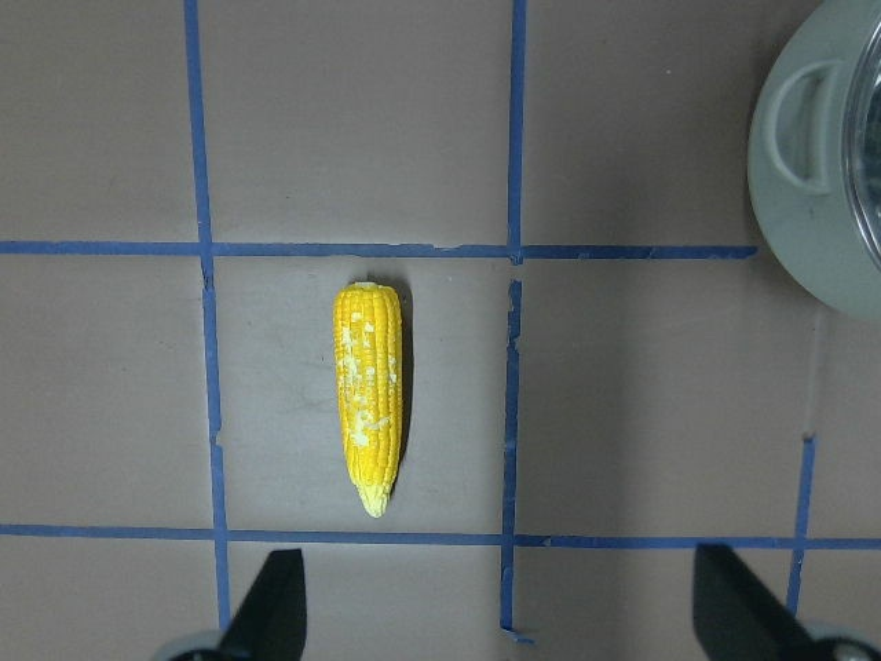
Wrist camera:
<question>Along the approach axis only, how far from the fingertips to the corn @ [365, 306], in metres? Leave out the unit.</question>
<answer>0.312</answer>
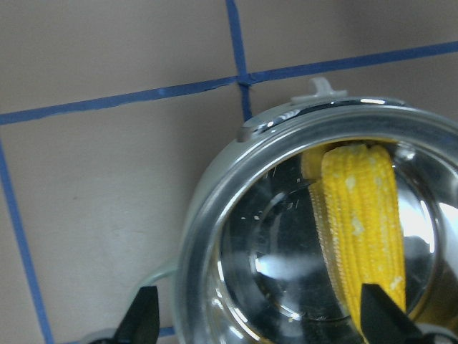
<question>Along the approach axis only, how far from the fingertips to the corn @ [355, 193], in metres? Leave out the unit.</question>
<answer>0.098</answer>
